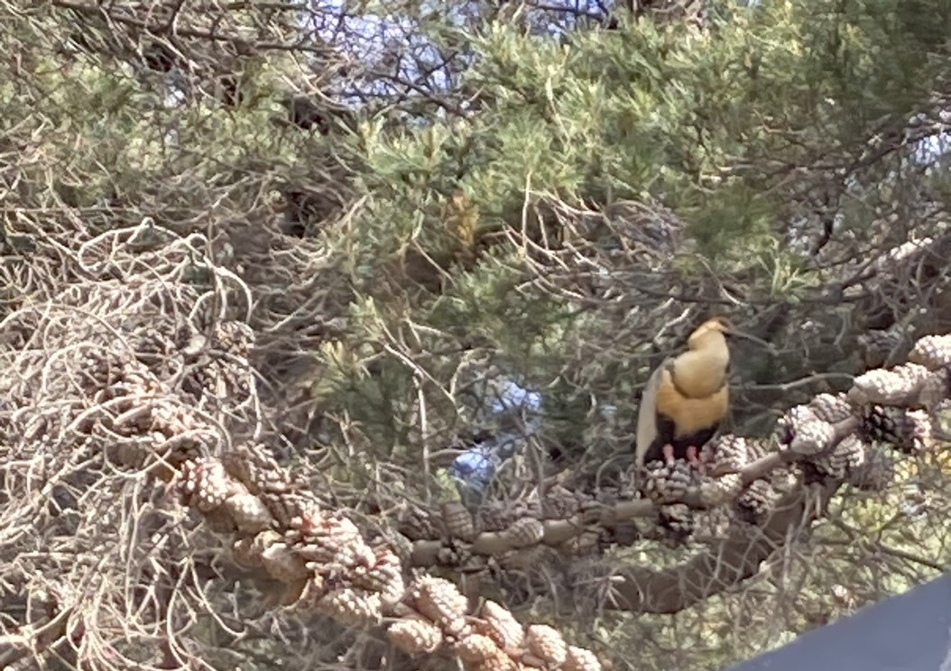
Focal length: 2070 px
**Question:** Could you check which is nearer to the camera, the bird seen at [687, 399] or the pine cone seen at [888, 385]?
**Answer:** The pine cone.

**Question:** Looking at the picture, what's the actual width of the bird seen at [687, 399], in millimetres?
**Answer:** 193 mm.

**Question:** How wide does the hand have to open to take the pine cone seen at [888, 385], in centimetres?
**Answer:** 6.6 cm.

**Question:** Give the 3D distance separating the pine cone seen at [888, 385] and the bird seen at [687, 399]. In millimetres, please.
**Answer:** 1072 mm.

